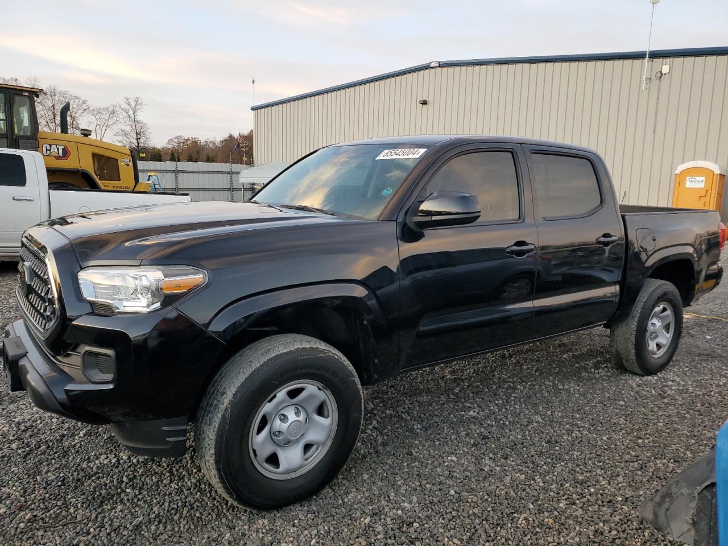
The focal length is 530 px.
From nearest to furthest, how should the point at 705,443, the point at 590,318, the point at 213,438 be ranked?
the point at 213,438, the point at 705,443, the point at 590,318

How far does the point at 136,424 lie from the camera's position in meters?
2.20

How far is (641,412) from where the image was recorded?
358 cm

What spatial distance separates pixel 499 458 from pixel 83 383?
2.14 metres

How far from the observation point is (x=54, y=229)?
8.27ft

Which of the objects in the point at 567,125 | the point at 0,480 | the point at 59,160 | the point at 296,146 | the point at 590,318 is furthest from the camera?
the point at 296,146

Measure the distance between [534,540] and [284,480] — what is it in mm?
1127

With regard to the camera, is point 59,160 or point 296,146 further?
point 296,146

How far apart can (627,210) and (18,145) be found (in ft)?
35.5

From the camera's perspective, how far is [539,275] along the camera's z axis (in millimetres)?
3361

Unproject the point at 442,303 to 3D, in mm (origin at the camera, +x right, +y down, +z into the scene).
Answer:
(430, 167, 2908)

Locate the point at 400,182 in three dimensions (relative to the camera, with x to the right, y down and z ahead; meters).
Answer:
(0.20, -0.50, 2.94)

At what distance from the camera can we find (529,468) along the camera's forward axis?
9.35 feet

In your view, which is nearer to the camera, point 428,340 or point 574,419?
point 428,340

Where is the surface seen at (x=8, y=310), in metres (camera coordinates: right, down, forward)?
(-3.75, 0.39, 5.58)

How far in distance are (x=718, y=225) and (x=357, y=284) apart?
3905 mm

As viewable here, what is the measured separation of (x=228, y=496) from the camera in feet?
7.47

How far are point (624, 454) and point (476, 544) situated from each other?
1.26 m

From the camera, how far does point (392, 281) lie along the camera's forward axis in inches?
106

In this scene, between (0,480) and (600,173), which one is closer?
(0,480)

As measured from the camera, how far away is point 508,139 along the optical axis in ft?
11.3

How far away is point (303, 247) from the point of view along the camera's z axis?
2.45m

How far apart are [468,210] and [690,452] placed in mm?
1934
